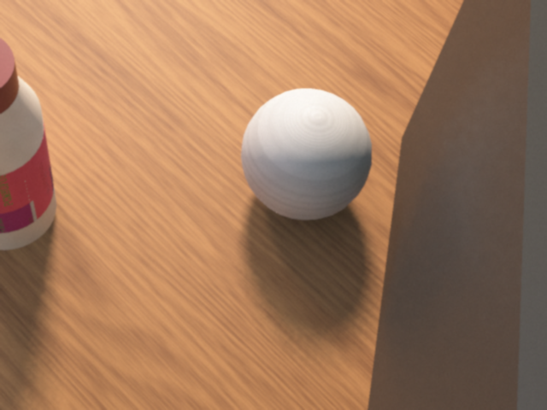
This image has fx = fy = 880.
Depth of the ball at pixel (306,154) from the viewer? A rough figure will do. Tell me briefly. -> Looks like 352 millimeters.
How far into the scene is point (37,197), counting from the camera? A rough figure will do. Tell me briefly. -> 351 millimeters from the camera.
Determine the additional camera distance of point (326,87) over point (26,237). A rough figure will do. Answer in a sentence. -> Point (326,87) sits 69 millimeters further back.
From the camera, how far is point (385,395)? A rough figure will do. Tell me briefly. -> Estimated at 325 millimeters.
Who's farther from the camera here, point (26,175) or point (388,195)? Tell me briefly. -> point (388,195)
